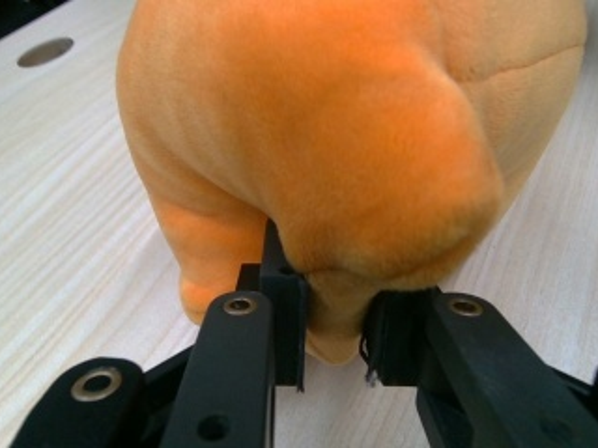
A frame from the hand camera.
Question: Give me the range from the camera to pixel (8, 273). Report lengths in inches. Round it. Don't use digits.
Answer: Seven inches

Question: Which one is more in the foreground, pixel (398, 402) or pixel (298, 372)?
Answer: Pixel (298, 372)

Question: how about pixel (333, 193), is it farther than 1.3 inches from the camera
Answer: Yes

Question: What's nearer the camera in this picture, pixel (597, 290) or pixel (268, 230)?
Answer: Pixel (268, 230)

Question: Please tell me the depth of pixel (580, 111) as seen from the camera. Report lengths in inches. Round it. Don't use digits.
Answer: Seven inches

